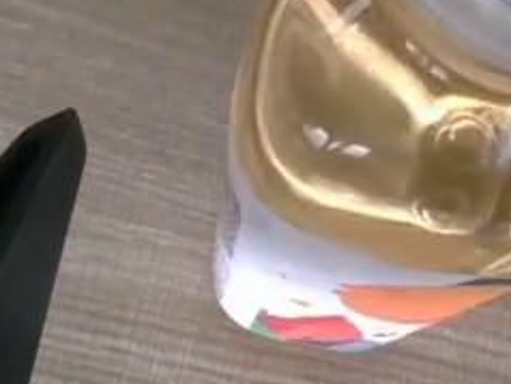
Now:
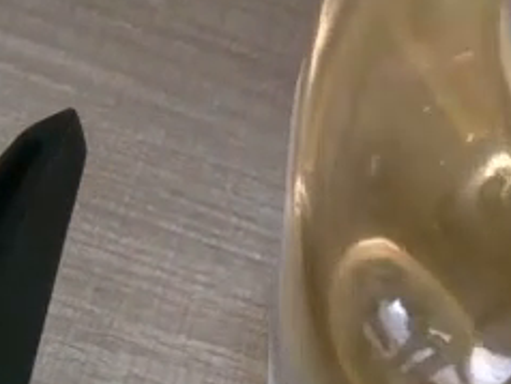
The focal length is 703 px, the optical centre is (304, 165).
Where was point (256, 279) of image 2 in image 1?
[196, 176]
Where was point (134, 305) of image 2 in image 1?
[91, 200]
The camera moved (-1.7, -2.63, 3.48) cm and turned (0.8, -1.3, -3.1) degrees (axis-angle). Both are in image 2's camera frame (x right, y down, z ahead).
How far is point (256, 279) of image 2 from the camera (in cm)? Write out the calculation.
Match in image 1: (196, 176)
Lens distortion: small
Corrected for the turn = (196, 176) rotated by (-0.8, 1.3, 3.1) degrees = (212, 180)
Shift in y = 180 − 279 = -99 px
Pixels from centre = 180 − 165 = 15 px
Depth = (focal length × move down − pixels from centre × move ahead) / shift = (703 × (-2.63) − 15 × 3.48) / (-99) = (-1848.89 − 52.2) / (-99) = -1901.09 / (-99) = 19.2 cm
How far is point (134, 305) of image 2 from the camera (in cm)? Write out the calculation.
Match in image 1: (91, 200)
Lens distortion: small
Corrected for the turn = (91, 200) rotated by (-0.8, 1.3, 3.1) degrees = (106, 199)
Shift in y = 199 − 305 = -106 px
Pixels from centre = 199 − 165 = 34 px
Depth = (focal length × move down − pixels from centre × move ahead) / shift = (703 × (-2.63) − 34 × 3.48) / (-106) = (-1848.89 − 118.32) / (-106) = -1967.21 / (-106) = 18.6 cm
